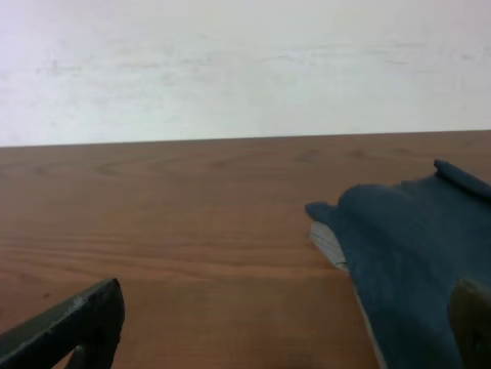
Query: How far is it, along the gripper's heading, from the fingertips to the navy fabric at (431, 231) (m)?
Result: 0.206 metres.
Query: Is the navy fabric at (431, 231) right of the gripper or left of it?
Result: Right.
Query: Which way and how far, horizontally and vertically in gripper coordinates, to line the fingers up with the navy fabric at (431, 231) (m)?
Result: Right: 0.144 metres, down: 0.107 metres.
